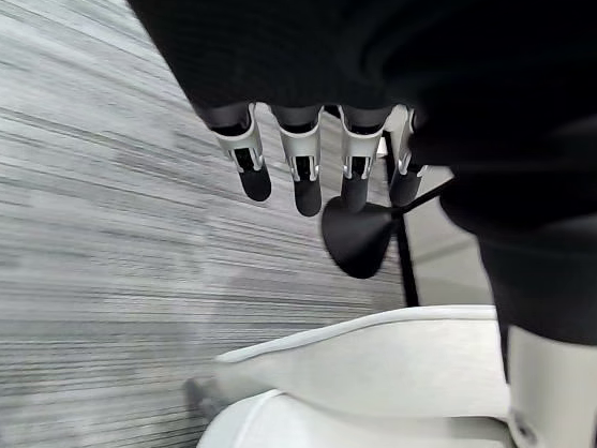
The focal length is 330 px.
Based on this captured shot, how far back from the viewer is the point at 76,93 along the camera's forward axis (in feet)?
2.329

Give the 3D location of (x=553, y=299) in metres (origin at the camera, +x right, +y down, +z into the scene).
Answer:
(0.052, 0.015, 0.064)

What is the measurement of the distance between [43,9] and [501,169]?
0.967 m

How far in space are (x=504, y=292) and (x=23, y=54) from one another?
89.3cm

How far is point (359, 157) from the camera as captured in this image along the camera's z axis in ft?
0.537

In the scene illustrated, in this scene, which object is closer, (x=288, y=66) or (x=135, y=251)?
(x=288, y=66)

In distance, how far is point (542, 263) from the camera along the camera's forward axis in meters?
0.061

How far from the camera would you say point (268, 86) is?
0.249ft

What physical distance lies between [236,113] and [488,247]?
0.084m

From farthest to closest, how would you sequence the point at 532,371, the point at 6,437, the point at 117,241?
the point at 117,241, the point at 6,437, the point at 532,371

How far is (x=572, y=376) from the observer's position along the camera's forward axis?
0.070 m

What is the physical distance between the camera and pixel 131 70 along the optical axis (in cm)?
78.9

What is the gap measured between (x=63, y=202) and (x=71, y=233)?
0.059m

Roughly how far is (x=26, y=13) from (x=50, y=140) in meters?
0.280

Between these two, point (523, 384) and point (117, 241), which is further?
point (117, 241)

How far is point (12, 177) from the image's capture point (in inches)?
23.75

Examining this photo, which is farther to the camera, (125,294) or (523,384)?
(125,294)

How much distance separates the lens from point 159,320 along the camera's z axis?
0.632 m

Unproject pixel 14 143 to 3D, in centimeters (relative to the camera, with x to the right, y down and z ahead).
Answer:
(-48.5, -13.6, 62.4)

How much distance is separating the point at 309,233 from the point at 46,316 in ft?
1.869

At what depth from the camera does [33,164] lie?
0.626m

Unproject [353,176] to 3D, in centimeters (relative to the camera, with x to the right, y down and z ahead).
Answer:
(2.9, -2.5, 17.9)

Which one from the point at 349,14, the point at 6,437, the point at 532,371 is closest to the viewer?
the point at 349,14
